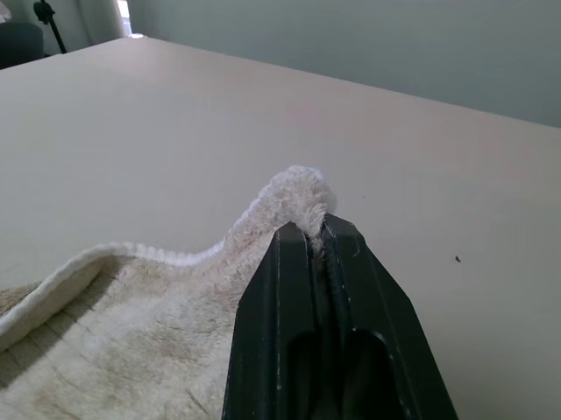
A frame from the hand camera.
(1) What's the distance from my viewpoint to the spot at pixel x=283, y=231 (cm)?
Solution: Approximately 8 cm.
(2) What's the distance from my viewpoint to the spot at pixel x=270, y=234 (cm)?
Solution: Approximately 11 cm.
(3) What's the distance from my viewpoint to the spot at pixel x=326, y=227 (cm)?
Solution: Approximately 9 cm.
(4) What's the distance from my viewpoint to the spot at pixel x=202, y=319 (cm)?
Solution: Approximately 11 cm.
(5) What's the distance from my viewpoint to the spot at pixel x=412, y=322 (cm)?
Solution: Approximately 6 cm.
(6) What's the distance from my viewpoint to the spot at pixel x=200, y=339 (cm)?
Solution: Approximately 11 cm.
